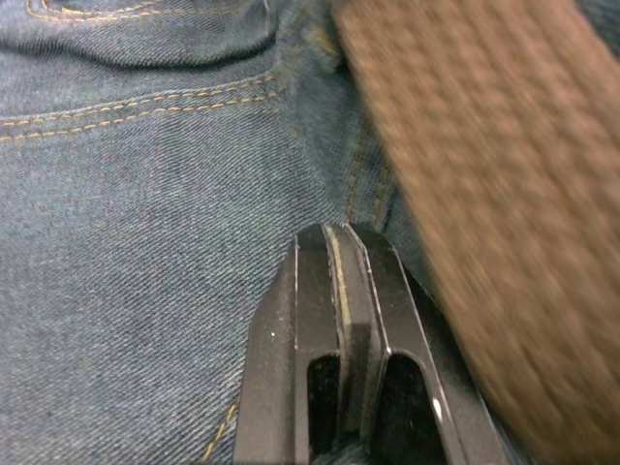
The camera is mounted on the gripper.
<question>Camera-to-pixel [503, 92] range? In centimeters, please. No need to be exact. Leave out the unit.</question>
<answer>6</answer>
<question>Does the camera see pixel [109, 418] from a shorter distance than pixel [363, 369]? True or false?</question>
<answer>false</answer>
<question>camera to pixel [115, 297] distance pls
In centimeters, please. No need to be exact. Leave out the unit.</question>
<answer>10</answer>
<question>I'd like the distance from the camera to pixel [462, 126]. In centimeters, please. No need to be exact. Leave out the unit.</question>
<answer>6</answer>
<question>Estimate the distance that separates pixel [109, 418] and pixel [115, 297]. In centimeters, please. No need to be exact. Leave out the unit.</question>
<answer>3</answer>
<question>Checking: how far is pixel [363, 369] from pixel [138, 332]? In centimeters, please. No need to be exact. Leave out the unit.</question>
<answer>6</answer>
